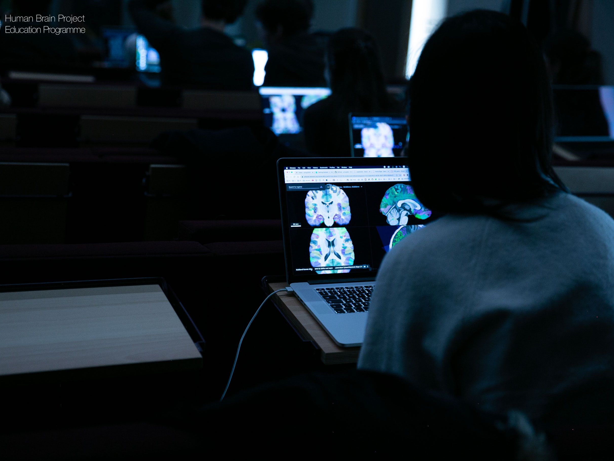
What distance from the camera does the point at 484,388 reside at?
78 centimetres

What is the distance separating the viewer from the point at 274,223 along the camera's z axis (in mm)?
1808

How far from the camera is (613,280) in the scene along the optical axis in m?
0.79

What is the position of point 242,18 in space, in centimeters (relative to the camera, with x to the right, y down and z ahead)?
(-112, -369, 1085)

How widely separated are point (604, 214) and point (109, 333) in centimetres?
81

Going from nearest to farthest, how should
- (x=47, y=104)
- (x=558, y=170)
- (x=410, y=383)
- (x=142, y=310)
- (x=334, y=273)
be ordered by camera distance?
(x=410, y=383), (x=142, y=310), (x=334, y=273), (x=558, y=170), (x=47, y=104)

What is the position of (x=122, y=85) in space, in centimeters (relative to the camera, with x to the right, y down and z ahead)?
(-120, -94, 405)

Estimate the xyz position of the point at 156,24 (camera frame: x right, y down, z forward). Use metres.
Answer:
(-0.98, -1.33, 4.04)

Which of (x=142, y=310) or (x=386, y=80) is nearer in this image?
(x=142, y=310)

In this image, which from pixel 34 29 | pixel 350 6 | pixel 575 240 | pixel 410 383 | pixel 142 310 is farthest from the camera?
pixel 350 6

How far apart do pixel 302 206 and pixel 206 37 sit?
288cm

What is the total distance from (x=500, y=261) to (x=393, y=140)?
5.33ft

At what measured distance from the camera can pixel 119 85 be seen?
393 cm

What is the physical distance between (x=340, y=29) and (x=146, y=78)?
15.8 ft

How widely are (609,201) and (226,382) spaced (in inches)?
60.7

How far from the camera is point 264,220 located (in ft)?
6.34

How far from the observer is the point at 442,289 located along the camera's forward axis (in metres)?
0.76

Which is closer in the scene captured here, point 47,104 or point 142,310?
point 142,310

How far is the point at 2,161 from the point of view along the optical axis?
1877 mm

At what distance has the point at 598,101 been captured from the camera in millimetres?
3396

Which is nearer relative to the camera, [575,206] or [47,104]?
[575,206]

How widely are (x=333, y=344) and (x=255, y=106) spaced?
2.77 meters

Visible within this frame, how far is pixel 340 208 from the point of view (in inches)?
58.7
